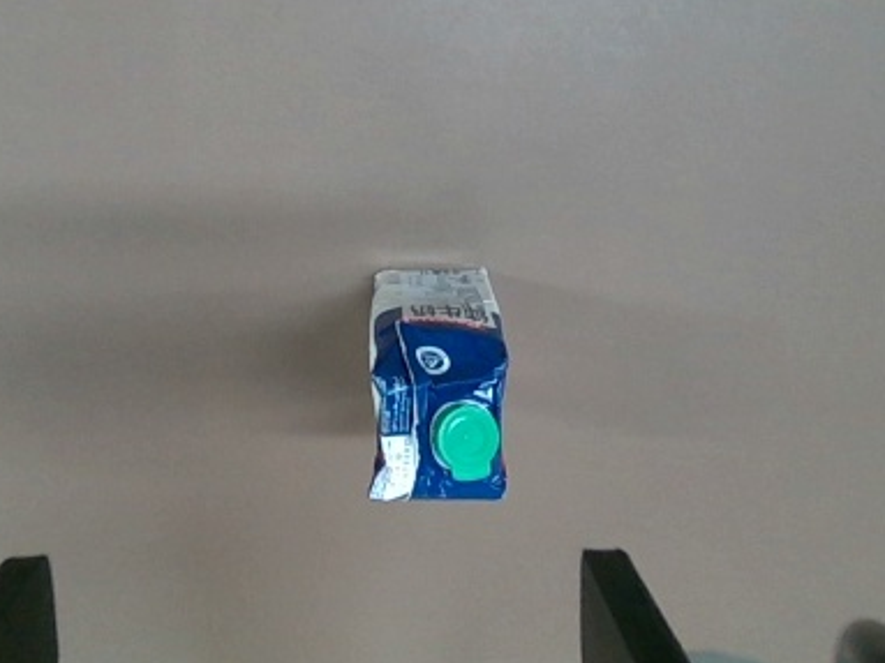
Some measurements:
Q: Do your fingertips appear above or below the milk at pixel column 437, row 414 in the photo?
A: below
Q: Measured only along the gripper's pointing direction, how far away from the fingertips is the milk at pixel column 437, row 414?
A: roughly 10.0 in
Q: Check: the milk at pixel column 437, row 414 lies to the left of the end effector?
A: no
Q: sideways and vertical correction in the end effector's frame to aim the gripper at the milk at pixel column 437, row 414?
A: 1.6 in to the right and 2.0 in down
